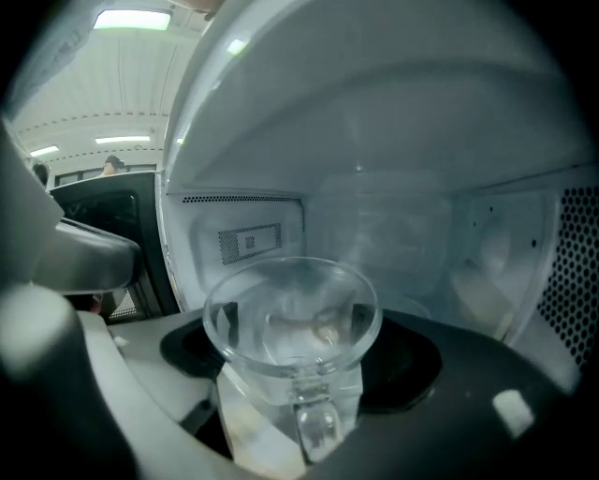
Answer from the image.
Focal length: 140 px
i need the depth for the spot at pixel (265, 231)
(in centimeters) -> It's 26.8 cm away.
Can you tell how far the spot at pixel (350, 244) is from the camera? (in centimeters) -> 27.2 cm from the camera.
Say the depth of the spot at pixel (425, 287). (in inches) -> Approximately 7.2 in.
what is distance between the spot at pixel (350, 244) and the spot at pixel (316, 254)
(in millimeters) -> Somewhere around 84 mm.
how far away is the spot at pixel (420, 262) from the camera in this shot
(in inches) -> That's 7.4 in.
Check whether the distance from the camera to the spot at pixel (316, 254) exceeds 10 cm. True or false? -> True
